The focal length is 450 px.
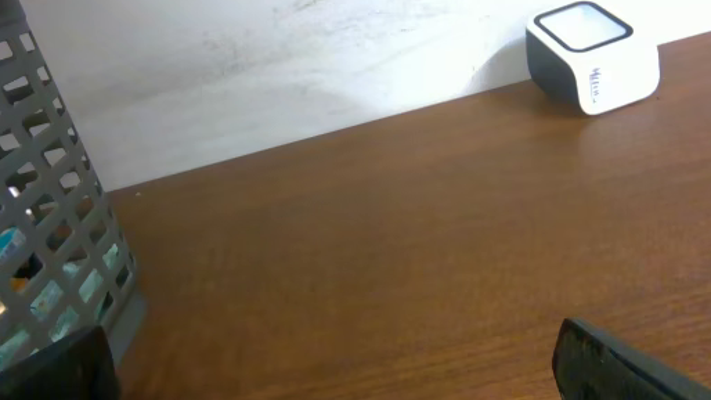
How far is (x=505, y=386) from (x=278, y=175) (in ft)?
1.249

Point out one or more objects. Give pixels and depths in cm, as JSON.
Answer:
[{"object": "white wall", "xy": [238, 21], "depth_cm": 55.1}, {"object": "brown wooden table", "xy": [418, 256], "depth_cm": 37.2}, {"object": "white box-shaped scanner", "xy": [594, 61], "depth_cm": 45.4}]

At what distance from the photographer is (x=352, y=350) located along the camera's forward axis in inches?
12.17

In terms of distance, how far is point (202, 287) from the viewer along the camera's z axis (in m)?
0.414

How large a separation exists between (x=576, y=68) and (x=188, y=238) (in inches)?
17.52

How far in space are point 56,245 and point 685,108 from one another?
0.570 meters

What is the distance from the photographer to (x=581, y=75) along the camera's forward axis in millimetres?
456

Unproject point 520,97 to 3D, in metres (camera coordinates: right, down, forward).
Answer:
(0.205, -0.128, 0.563)

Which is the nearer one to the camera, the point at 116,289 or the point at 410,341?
the point at 410,341

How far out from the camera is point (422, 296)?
334 millimetres

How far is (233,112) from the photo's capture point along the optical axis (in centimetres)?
61.6

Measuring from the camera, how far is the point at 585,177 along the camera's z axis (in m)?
0.400

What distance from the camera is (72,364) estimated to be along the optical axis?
81mm

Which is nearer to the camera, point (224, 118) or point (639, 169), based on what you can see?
point (639, 169)

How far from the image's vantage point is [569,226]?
14.02 inches

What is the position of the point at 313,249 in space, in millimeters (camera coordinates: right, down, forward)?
(-39, 46, 417)

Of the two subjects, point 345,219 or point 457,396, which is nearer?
point 457,396

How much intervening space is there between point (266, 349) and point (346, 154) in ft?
0.948
